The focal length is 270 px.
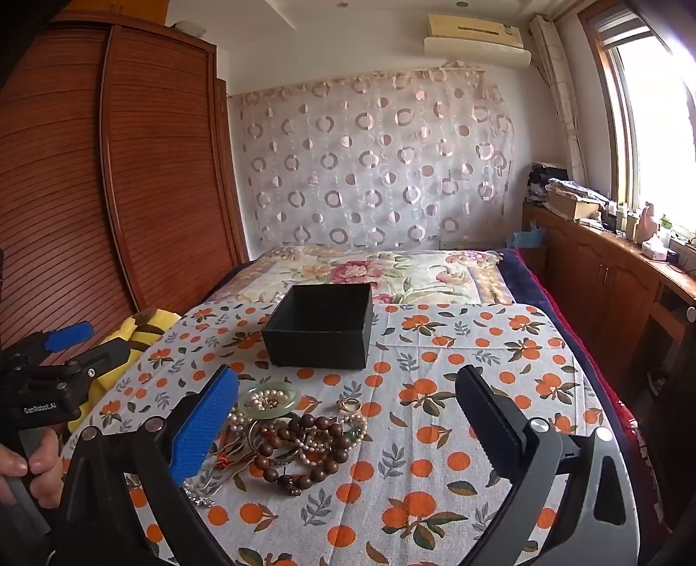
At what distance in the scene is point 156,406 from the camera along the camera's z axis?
10.50 inches

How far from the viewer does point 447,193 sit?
1.916 m

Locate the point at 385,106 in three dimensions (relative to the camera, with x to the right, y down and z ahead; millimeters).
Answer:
(299, -1451, 1688)

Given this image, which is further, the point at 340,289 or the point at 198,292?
the point at 198,292

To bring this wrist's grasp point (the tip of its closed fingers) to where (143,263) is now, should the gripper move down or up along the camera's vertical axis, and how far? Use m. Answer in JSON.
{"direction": "up", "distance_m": 0.152}

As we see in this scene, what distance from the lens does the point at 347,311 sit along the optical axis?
1.363 ft

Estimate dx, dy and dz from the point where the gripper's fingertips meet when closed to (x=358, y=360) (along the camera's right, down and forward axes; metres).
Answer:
(0.013, 0.042, 0.180)

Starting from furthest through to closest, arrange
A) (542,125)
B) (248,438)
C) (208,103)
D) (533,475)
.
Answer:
(542,125) > (208,103) > (248,438) > (533,475)

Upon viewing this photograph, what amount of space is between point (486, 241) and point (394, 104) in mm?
1332

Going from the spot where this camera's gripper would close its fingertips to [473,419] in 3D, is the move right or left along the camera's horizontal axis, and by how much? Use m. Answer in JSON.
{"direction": "right", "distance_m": 0.046}

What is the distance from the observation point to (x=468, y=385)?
91mm

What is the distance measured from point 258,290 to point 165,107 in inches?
37.99

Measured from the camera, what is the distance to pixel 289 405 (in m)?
0.245

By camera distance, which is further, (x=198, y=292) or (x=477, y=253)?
(x=477, y=253)

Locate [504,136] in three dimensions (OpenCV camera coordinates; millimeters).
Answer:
(1251, -1240, 1576)

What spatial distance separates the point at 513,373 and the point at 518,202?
2.130 metres

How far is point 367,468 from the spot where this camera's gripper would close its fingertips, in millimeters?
136

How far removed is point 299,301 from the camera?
0.423 m

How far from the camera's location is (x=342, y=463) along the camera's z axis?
20.5 centimetres

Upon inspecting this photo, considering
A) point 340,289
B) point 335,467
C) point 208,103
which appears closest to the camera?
point 335,467

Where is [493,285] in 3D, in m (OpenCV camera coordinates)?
(0.635, -0.037, 1.039)

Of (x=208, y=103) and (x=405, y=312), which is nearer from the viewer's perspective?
(x=405, y=312)

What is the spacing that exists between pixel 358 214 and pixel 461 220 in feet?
2.789

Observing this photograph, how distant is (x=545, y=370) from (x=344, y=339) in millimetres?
258

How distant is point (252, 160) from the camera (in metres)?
2.054

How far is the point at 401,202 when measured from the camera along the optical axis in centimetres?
203.2

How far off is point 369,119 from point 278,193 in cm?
99.3
